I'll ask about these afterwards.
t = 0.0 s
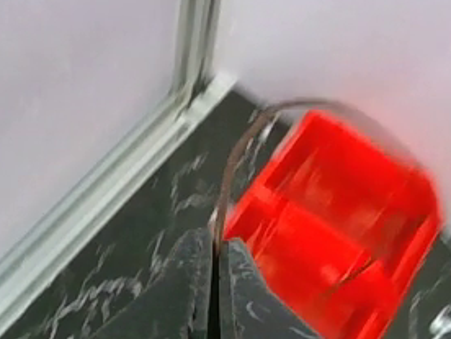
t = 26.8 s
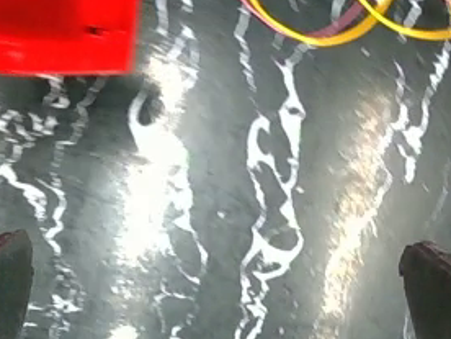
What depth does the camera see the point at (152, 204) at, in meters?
0.283 meters

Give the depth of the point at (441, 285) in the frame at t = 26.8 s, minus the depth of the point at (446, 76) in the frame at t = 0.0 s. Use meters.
-0.421 meters

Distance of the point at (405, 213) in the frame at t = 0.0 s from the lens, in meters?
0.681 meters

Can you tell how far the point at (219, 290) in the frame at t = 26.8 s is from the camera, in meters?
0.303 meters

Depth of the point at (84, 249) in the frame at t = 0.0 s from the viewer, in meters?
0.632 meters

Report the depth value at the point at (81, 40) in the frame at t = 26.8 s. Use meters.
0.211 meters

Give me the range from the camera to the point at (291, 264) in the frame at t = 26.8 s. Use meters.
0.311 meters

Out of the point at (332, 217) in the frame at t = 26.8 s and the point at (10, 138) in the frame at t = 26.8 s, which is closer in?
the point at (10, 138) in the frame at t = 26.8 s

